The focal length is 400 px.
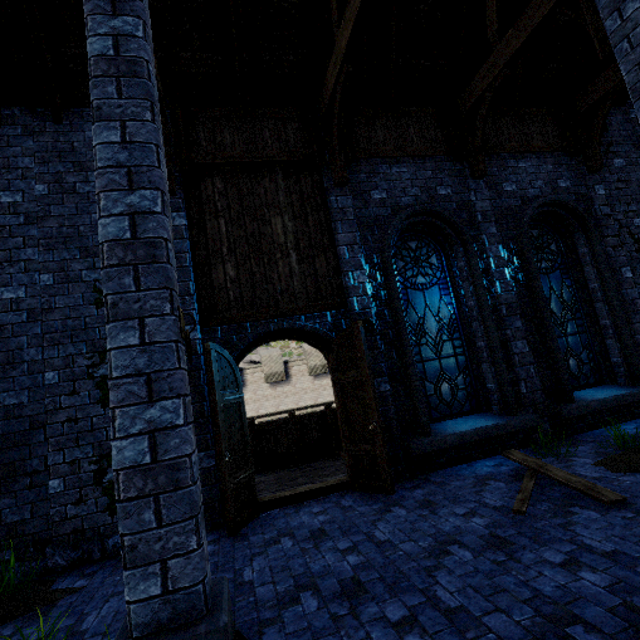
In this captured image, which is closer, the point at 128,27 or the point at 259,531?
the point at 128,27

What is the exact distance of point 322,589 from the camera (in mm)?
3751

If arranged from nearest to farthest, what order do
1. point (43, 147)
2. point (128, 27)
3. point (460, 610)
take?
point (460, 610) → point (128, 27) → point (43, 147)

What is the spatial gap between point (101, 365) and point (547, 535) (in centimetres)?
609

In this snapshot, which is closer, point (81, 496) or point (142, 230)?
point (142, 230)

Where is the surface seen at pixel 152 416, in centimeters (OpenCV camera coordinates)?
(-113, 65, 278)

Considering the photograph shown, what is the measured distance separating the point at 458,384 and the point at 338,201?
4151mm

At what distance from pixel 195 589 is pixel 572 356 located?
8.44 m

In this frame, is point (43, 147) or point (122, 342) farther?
point (43, 147)

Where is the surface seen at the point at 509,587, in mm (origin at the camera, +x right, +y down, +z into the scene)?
(1490, 2090, 3212)

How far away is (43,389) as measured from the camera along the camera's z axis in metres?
5.95

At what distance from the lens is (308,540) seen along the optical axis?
196 inches

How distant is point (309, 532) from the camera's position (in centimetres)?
521

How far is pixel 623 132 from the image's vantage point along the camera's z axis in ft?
30.9

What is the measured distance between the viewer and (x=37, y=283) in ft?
20.3

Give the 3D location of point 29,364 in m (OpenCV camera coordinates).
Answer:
(-4.22, 0.63, 5.96)

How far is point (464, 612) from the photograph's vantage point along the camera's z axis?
3.01 meters

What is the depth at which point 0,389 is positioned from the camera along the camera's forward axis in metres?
5.84

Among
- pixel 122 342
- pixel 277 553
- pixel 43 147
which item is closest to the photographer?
pixel 122 342

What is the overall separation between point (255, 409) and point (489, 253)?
21.4 metres

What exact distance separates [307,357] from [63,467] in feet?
71.4

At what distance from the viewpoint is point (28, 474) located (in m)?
5.72

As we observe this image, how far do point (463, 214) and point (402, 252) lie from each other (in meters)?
1.45
